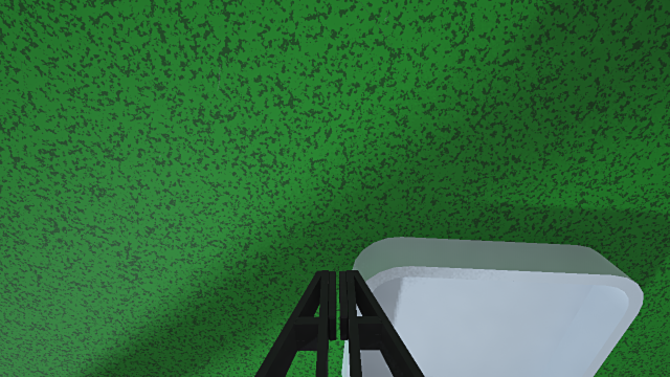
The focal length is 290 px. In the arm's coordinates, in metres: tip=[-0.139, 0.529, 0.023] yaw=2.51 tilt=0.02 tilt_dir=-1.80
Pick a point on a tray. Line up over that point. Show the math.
Tray: pixel (496, 311)
Going straight down, the gripper lands at: (337, 185)
Offset right in the picture ≈ 0.099 m
Offset up in the picture ≈ -0.088 m
Picture right, in the arm's axes = (cos(yaw), sin(yaw)) = (cos(2.51), sin(2.51)) = (-0.807, 0.590)
Picture up, in the arm's axes = (-sin(yaw), cos(yaw)) = (-0.590, -0.807)
Move = offset right × picture right + offset up × picture up = 0.099 × (-0.807, 0.590) + (-0.088) × (-0.590, -0.807) = (-0.028, 0.129) m
Target = tip + move = (-0.139, 0.529) + (-0.028, 0.129) = (-0.167, 0.658) m
Distance to move = √((-0.028)² + 0.129²) = 0.132 m
Lined up before moving (within 0.02 m)? 0.132 ≥ 0.02, so no
